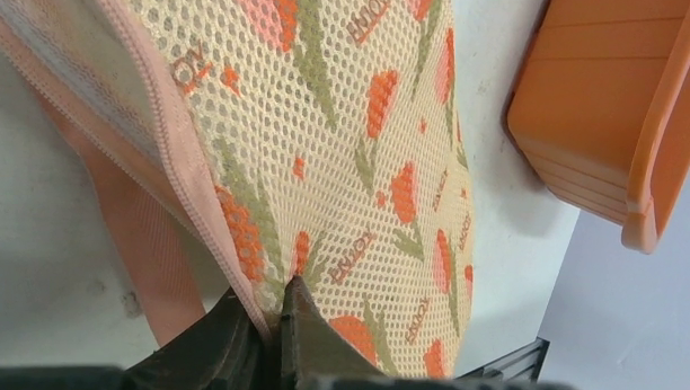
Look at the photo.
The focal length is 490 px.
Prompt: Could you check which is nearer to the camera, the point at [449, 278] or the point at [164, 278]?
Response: the point at [164, 278]

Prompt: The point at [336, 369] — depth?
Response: 7.6cm

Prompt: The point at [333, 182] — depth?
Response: 14.7cm

